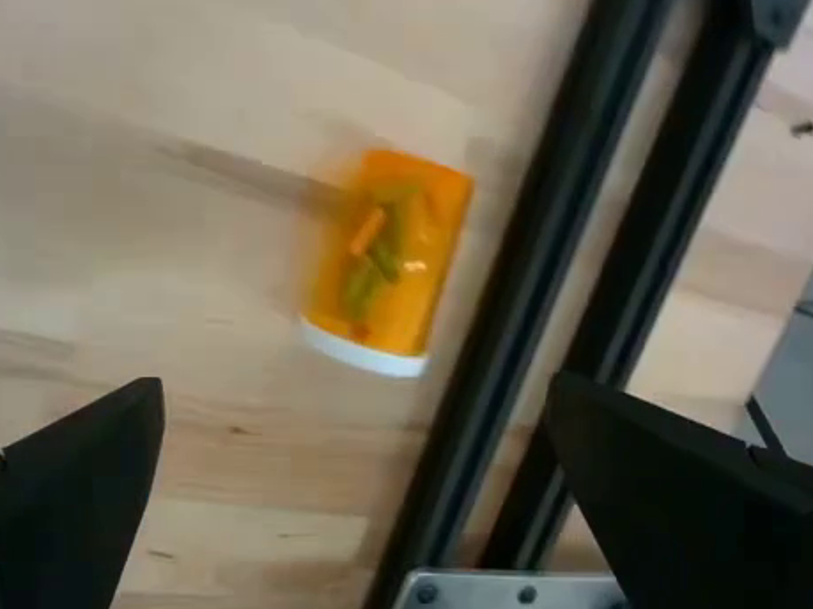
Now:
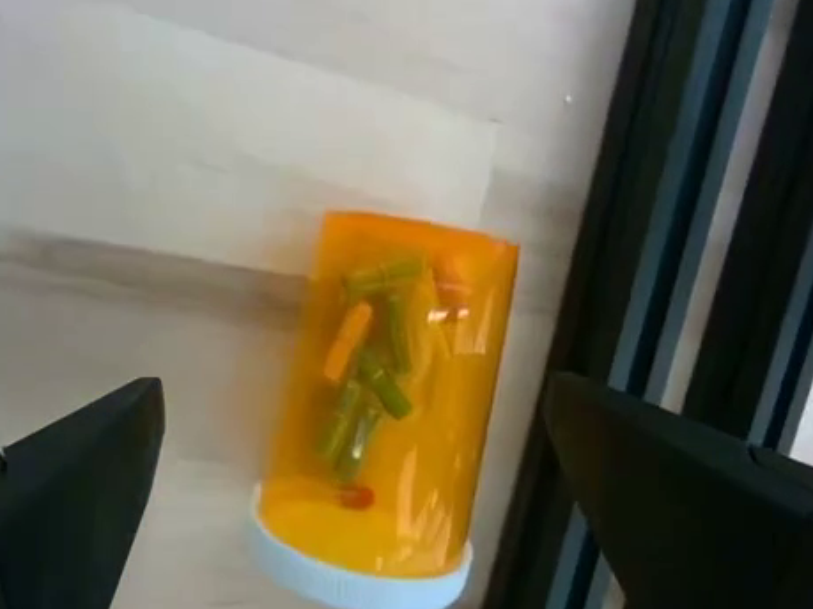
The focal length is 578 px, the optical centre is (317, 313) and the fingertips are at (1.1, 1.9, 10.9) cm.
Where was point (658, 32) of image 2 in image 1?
[587, 56]
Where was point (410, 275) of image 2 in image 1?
[409, 195]
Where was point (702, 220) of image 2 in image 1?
[596, 184]
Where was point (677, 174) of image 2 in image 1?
[583, 151]
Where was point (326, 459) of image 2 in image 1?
[346, 301]
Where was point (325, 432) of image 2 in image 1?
[346, 285]
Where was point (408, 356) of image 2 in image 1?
[405, 242]
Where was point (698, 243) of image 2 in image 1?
[592, 200]
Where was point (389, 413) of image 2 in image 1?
[386, 279]
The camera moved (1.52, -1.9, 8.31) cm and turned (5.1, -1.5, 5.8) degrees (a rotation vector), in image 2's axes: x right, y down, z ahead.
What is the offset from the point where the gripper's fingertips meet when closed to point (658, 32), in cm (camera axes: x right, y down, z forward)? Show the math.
Same point in image 1: (587, 56)
Lens distortion: small
Without the rotation = (587, 56) rotated by (-5.1, 1.5, -5.8) degrees = (571, 87)
Parallax in x = 571 - 658 = -87 px
Pixels from centre = 571 - 317 = 254 px
Depth = (focal length * move right - pixels from centre * move ahead) / parallax = (578 * 1.52 - 254 * 8.31) / (-87) = (878.56 - 2110.74) / (-87) = -1232.18 / (-87) = 14.2 cm
Right of the camera ≈ 8.5 cm
Down from the camera ≈ -7.0 cm
From the fingertips = (right, down, depth) - fingertips = (8.5, -7.0, 14.2) - (1.1, 1.9, 10.9) = (7.4, -8.9, 3.3) cm
If I closed now, would that point be between the fingertips? no
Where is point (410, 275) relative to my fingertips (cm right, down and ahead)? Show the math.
Same point in image 1: (409, 195)
Lens distortion: small
Without the rotation = (409, 195) rotated by (-5.1, 1.5, -5.8) degrees = (413, 238)
Parallax in y = 238 - 275 = -37 px
Pixels from centre = 238 - 313 = -75 px
Depth = (focal length * move down - pixels from centre * move ahead) / parallax = (578 * (-1.9) - (-75) * 8.31) / (-37) = (-1098.2 - (-623.25)) / (-37) = -474.95 / (-37) = 12.8 cm
Right of the camera = (x - centre x) * depth / focal length = (410 - 317) * 12.8 / 578 = 2.1 cm
Down from the camera = (y - centre y) * depth / focal length = (275 - 313) * 12.8 / 578 = -0.8 cm
From the fingertips = (right, down, depth) - fingertips = (2.1, -0.8, 12.8) - (1.1, 1.9, 10.9) = (1.0, -2.7, 1.9) cm
If I closed now, would that point be between the fingertips? no
